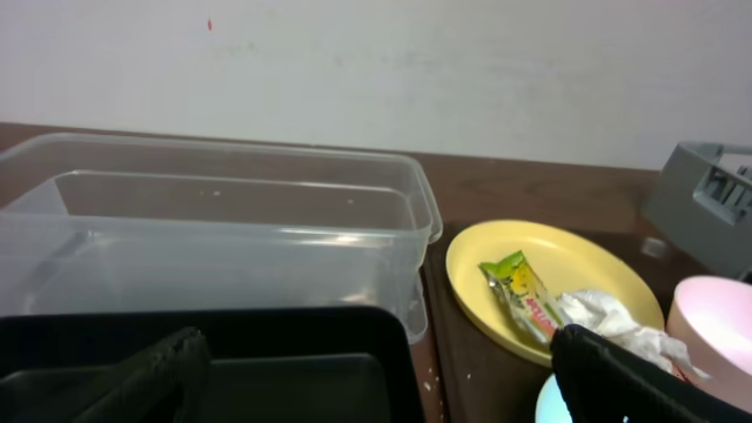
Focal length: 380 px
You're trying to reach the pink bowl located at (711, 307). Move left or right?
Pretty sure it's right.

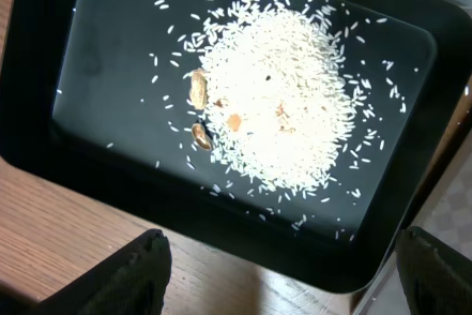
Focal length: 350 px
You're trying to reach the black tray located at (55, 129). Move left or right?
Pretty sure it's left.

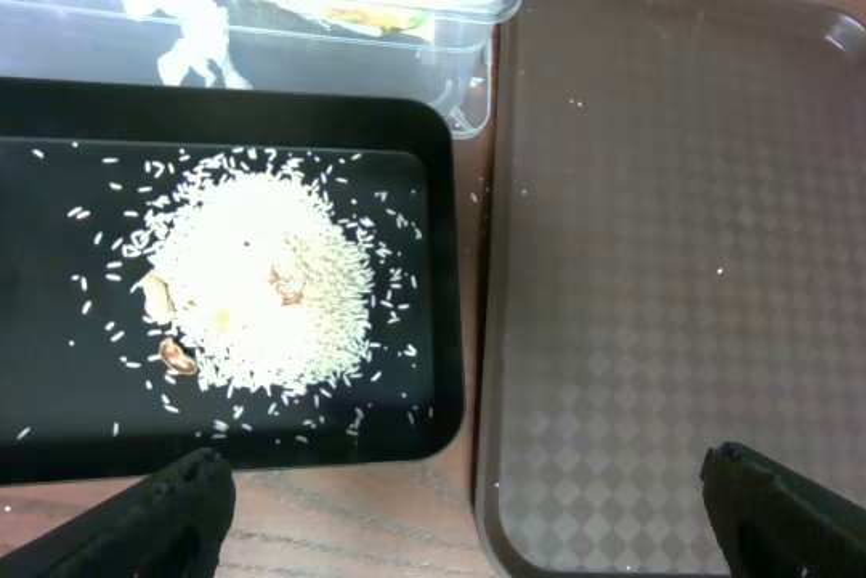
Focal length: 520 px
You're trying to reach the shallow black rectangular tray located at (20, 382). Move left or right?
Pretty sure it's left.

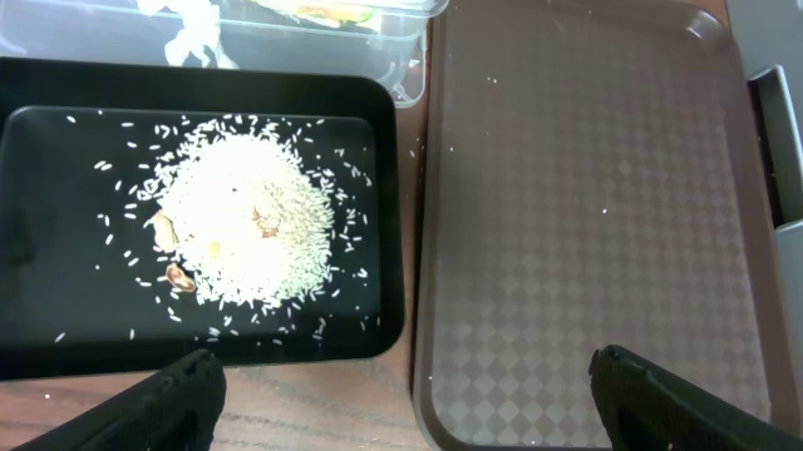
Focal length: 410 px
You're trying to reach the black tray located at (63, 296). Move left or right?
Pretty sure it's left.

